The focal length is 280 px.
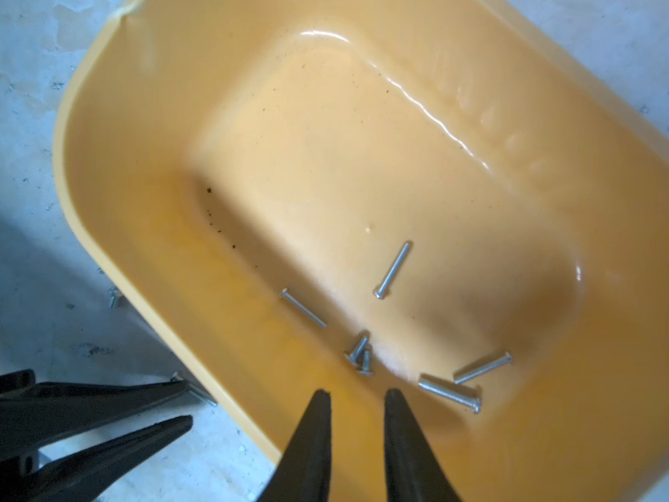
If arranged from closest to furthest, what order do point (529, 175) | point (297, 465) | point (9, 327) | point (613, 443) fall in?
point (297, 465) < point (613, 443) < point (529, 175) < point (9, 327)

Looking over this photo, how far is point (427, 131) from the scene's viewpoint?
0.153 m

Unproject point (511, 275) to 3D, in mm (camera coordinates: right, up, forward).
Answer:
(94, -12, 147)

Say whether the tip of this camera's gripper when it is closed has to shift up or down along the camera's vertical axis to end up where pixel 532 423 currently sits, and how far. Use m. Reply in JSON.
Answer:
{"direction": "down", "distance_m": 0.026}

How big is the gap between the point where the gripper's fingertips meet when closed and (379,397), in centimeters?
7.3

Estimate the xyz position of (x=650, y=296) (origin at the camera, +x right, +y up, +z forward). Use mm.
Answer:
(130, -17, 112)

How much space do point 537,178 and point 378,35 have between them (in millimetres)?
104

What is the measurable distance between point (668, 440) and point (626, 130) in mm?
95

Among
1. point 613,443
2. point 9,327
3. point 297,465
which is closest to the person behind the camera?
point 297,465

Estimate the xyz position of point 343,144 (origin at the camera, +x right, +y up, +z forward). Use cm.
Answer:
(0.5, 5.7, 16.1)

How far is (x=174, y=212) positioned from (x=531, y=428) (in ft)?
0.670

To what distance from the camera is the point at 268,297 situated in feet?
0.540

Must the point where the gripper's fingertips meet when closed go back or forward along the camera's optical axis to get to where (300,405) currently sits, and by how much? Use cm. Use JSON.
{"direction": "forward", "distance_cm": 2.8}

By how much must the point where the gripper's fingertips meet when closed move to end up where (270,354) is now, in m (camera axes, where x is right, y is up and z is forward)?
(-0.033, 0.004, 0.039)

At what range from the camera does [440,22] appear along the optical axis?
0.108 meters

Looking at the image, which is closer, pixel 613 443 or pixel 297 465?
pixel 297 465

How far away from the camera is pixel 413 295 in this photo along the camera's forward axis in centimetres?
15.6

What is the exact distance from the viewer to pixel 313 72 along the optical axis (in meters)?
0.163

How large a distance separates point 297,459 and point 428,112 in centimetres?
15.6

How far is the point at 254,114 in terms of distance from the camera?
16.9 cm

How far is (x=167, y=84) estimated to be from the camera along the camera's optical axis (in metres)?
0.131

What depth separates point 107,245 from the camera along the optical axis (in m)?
0.114

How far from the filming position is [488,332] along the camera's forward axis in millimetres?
149

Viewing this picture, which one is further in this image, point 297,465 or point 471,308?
point 471,308

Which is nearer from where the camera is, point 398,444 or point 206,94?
point 398,444

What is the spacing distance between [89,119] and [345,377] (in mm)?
162

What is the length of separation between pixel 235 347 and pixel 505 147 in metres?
0.151
